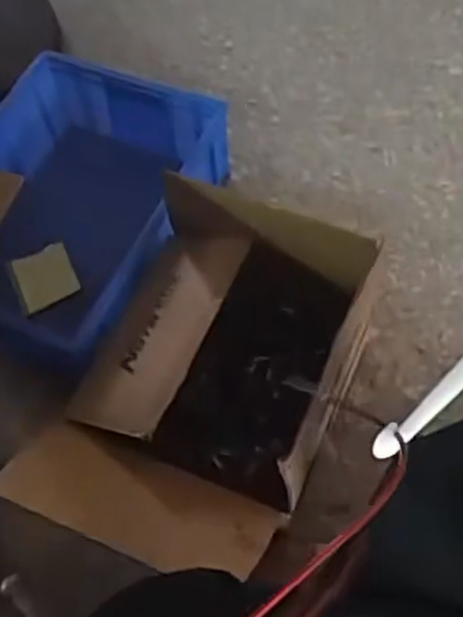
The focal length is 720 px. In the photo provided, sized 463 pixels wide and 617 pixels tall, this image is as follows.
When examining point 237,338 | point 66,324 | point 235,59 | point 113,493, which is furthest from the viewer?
point 235,59

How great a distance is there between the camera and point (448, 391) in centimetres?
21.9

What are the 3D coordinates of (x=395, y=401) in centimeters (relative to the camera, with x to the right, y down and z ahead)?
(24.0, 13.5, 105.5)

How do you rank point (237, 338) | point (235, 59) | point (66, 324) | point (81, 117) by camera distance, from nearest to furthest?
1. point (237, 338)
2. point (66, 324)
3. point (81, 117)
4. point (235, 59)

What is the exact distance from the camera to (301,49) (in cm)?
136.1

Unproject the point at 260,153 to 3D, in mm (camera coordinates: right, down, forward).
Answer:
(52, -280, 1284)

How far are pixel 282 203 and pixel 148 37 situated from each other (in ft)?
1.648

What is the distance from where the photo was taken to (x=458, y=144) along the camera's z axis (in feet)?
4.080

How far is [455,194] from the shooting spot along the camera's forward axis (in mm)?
1198

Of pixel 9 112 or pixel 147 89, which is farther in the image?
pixel 9 112

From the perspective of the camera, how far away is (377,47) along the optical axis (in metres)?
1.318

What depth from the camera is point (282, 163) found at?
1.265m

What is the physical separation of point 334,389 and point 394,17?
87.1 cm

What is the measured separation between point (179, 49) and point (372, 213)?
572 mm

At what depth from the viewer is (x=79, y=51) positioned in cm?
150.4

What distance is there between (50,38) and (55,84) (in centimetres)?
32.4

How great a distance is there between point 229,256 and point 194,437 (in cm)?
23.9

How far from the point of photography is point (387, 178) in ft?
3.978

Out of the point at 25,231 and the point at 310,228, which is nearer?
the point at 310,228

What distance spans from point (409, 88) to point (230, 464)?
771 millimetres

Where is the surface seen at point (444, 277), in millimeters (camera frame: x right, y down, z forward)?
(334, -48, 1120)

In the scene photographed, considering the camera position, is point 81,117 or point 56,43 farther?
point 56,43

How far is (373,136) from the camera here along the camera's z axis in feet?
4.083
